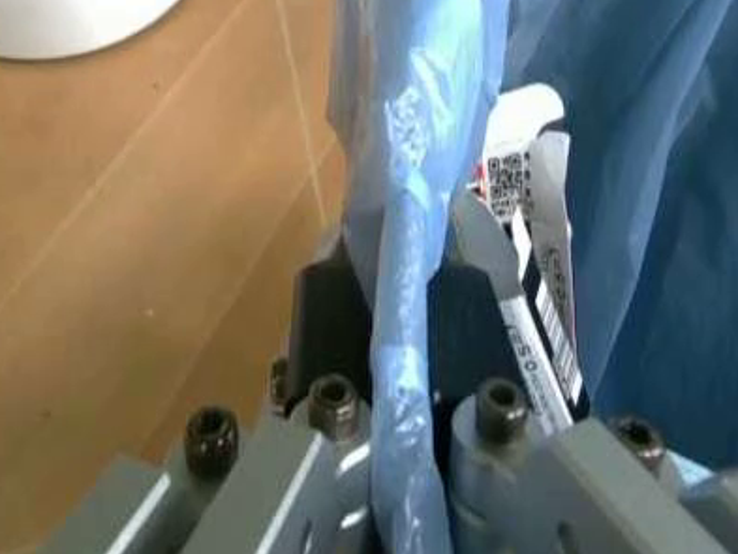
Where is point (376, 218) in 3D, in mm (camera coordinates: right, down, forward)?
(1, -8, 106)

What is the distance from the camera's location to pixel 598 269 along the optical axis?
0.217 meters

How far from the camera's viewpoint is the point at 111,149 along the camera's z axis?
20.38 inches

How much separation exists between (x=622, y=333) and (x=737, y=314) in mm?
39

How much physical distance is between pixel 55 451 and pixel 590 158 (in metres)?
0.390

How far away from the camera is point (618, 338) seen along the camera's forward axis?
0.783 ft

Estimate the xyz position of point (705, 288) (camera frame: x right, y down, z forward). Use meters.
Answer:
(0.116, 0.003, 0.215)

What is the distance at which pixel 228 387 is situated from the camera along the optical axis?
466 mm

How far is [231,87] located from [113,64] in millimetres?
111

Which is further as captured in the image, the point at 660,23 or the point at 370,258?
the point at 660,23

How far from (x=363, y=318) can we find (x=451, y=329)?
1.6 cm

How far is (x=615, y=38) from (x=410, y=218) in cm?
12.2

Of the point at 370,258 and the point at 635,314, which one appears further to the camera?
the point at 635,314

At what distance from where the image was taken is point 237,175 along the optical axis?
53.4 centimetres

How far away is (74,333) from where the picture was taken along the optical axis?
45.5 centimetres

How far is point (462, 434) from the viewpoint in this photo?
0.091 m

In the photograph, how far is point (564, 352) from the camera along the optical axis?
0.559 feet

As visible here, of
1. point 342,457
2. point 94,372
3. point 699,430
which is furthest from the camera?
point 94,372

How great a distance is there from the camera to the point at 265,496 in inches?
2.93

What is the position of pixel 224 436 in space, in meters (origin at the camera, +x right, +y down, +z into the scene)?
(-0.022, 0.018, 0.090)

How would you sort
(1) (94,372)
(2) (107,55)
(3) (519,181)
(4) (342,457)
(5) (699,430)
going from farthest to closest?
1. (2) (107,55)
2. (1) (94,372)
3. (5) (699,430)
4. (3) (519,181)
5. (4) (342,457)

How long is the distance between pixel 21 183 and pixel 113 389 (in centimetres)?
16.3
